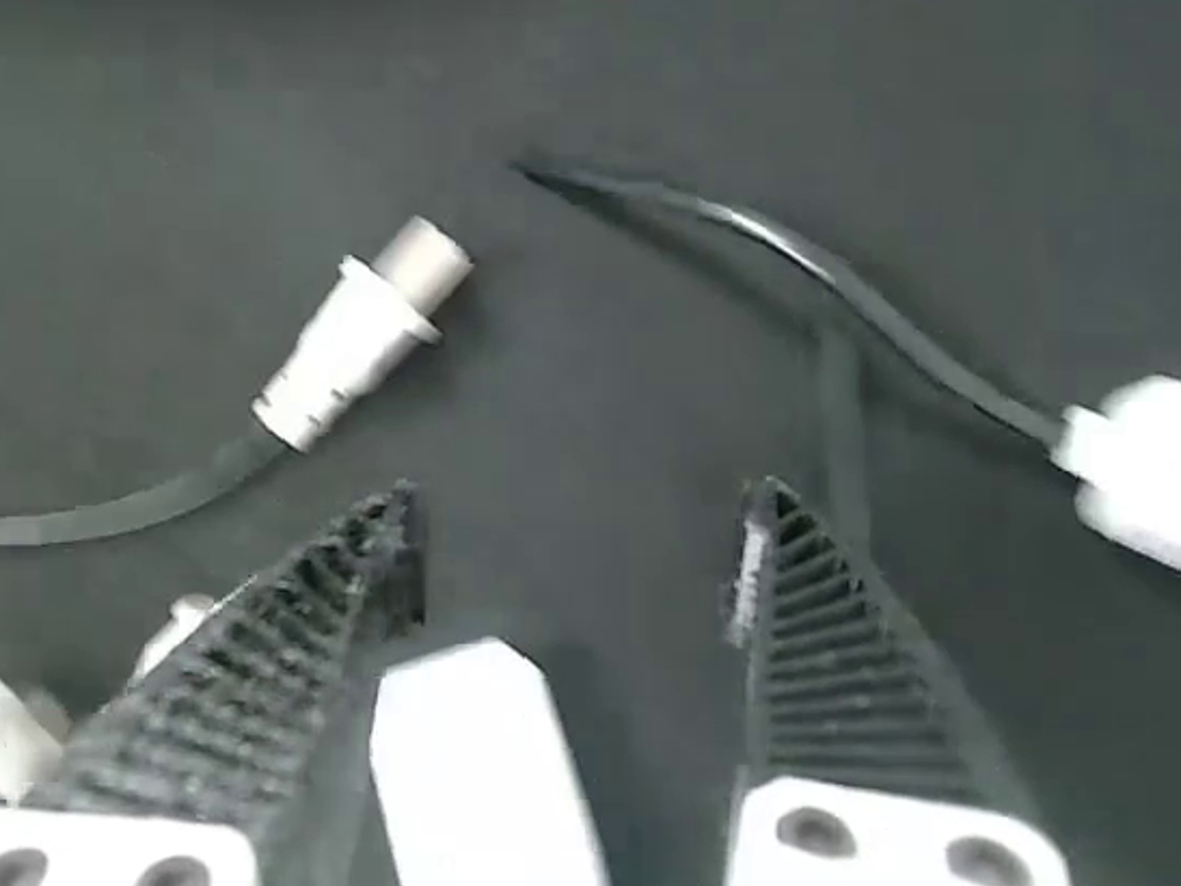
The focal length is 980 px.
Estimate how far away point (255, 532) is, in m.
0.207
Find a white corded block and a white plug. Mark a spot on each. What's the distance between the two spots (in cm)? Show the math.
White corded block: at (489, 822), depth ~ 16.6 cm
White plug: at (1141, 454), depth ~ 17.7 cm
Gap in the image plane ~ 13.2 cm
Depth gap = 17.7 - 16.6 = 1.1 cm
Total distance = sqrt(gap in the image plane**2 + depth gap**2) = sqrt(13.2**2 + 1.1**2) = 13.2 cm
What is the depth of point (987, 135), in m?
0.205
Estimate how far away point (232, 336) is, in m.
0.219
